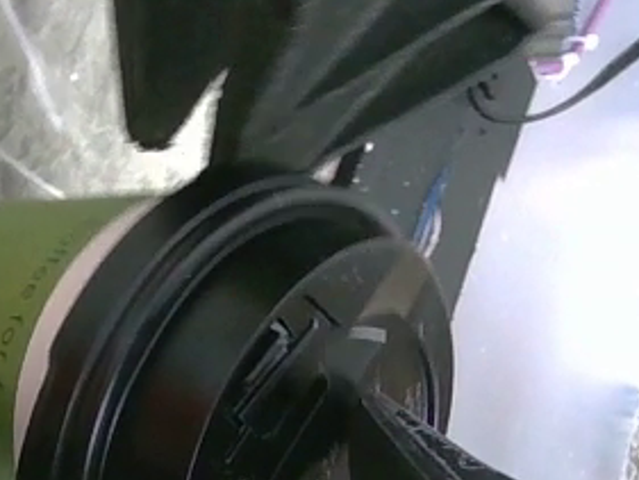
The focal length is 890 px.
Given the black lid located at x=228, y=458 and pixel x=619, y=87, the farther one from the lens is pixel x=619, y=87.
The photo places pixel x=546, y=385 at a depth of 59.2 centimetres.
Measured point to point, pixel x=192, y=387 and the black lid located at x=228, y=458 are 1.2 centimetres apart.
